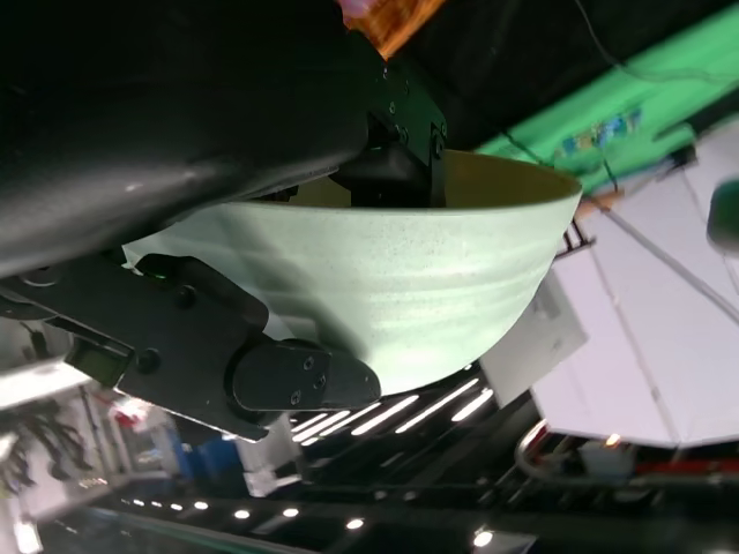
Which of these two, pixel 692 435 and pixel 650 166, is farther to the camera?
pixel 692 435

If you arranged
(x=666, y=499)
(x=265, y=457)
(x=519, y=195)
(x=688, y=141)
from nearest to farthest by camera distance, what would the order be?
(x=519, y=195) < (x=688, y=141) < (x=265, y=457) < (x=666, y=499)

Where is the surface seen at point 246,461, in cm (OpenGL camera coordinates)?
(-69.1, -97.5, -240.1)

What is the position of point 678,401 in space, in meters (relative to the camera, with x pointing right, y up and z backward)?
(1.119, -0.457, -1.663)

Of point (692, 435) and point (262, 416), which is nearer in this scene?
point (262, 416)

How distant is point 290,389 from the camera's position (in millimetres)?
90

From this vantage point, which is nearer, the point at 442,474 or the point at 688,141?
the point at 688,141

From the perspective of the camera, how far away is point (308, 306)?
0.340 ft

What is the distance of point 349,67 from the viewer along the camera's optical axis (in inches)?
2.93

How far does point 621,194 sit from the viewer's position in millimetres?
985

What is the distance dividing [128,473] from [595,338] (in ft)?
18.013

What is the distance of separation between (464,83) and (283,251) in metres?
0.601

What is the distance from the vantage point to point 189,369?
0.076 metres

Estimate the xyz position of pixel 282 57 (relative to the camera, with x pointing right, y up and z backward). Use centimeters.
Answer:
(-1.3, 3.0, -6.2)

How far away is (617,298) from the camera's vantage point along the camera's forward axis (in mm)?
1744

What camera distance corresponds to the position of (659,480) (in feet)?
11.748

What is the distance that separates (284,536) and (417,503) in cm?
163.9

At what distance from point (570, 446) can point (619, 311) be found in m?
3.302

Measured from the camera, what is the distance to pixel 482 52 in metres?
0.553

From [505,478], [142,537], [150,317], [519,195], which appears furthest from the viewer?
[142,537]

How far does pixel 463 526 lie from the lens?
4.010 metres

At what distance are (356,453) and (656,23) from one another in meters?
6.129

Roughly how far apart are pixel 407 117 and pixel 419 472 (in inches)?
222.29
